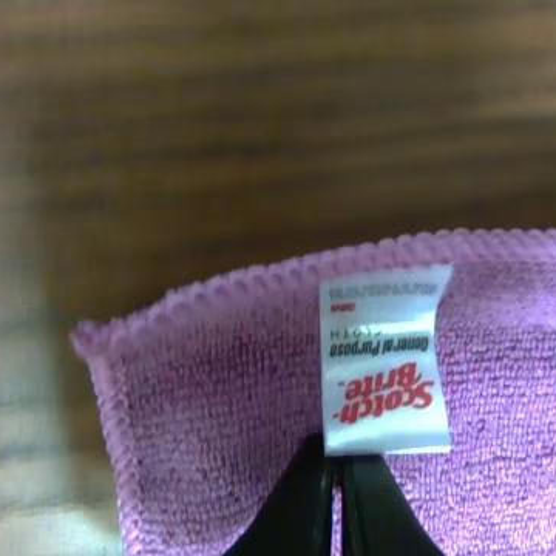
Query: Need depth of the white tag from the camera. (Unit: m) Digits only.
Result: 0.084
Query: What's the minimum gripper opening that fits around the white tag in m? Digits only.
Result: 0.020
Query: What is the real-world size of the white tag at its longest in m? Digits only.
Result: 0.030
